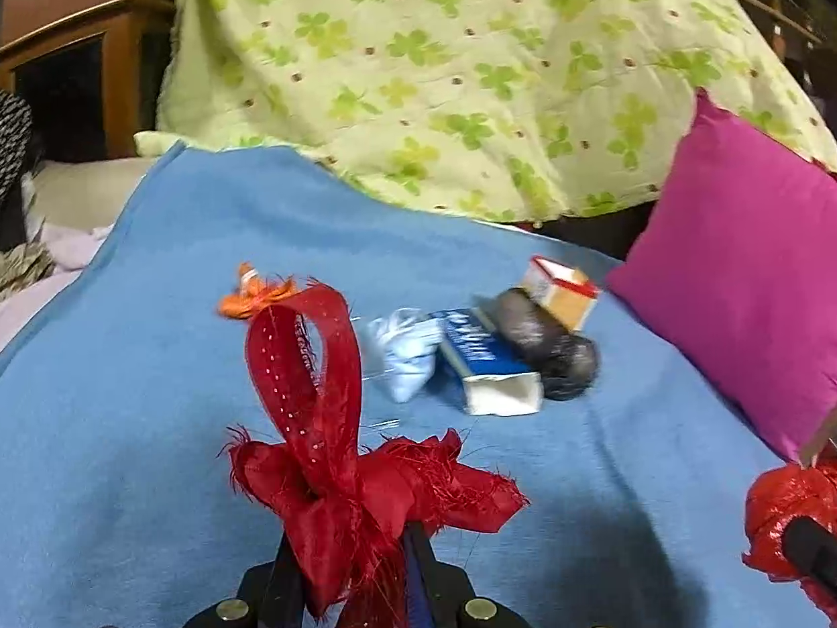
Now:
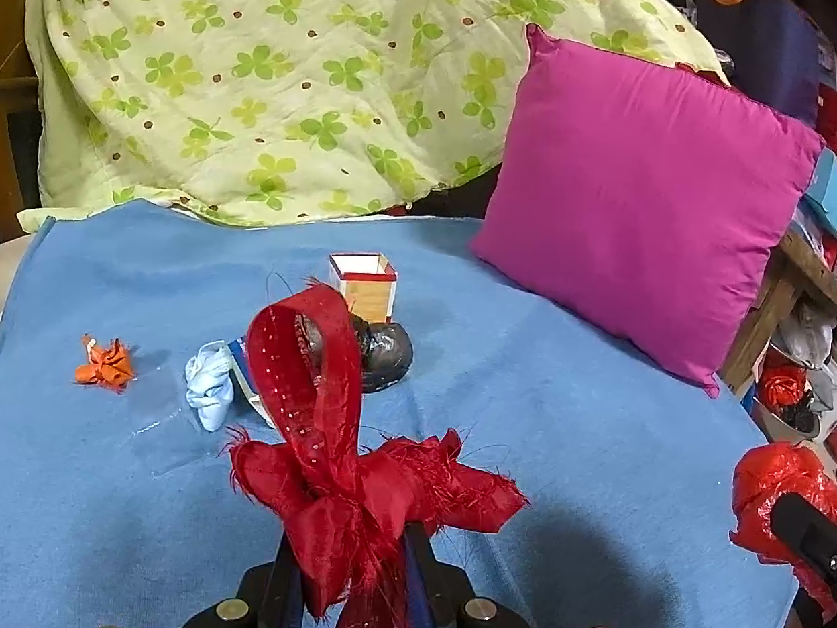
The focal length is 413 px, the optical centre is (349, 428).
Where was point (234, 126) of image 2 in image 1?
[380, 102]
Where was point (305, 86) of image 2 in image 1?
[456, 81]
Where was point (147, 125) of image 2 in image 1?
[296, 77]
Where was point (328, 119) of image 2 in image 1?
[476, 119]
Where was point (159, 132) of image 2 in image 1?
[308, 87]
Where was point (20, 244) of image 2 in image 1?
[138, 163]
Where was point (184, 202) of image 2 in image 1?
[329, 162]
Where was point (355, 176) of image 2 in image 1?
[494, 182]
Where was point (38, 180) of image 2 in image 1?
[158, 107]
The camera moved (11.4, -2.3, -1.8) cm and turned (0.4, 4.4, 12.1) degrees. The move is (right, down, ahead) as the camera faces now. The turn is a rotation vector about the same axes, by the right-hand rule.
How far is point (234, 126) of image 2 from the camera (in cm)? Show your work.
Match in image 1: (380, 102)
Lens distortion: too large to triangulate
Estimated depth ~ 67.1 cm
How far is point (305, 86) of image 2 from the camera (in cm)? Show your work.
Match in image 1: (456, 81)
Lens distortion: too large to triangulate
Estimated depth ~ 66.6 cm
